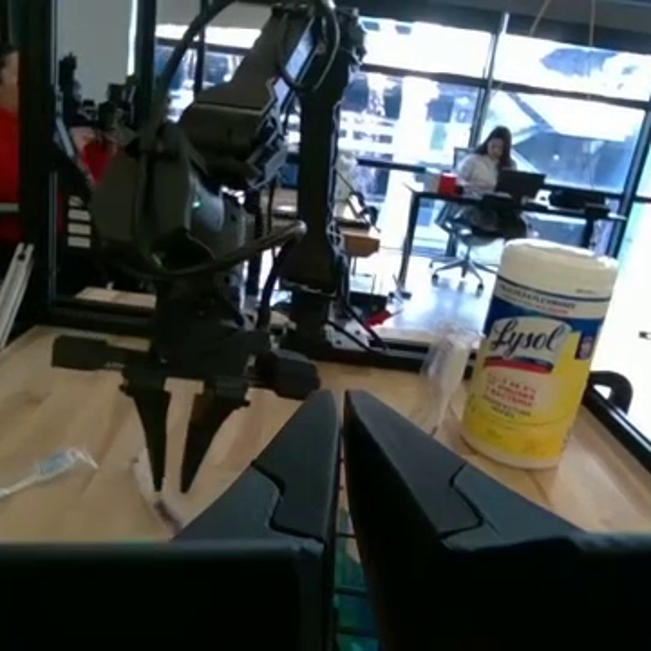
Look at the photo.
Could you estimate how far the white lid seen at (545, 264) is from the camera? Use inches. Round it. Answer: Its depth is about 21 in.
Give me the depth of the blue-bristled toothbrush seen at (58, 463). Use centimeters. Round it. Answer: Maybe 48 cm.
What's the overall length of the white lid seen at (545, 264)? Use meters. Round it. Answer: It comes to about 0.10 m.
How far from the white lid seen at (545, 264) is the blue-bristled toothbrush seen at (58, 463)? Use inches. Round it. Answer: The distance is about 18 in.
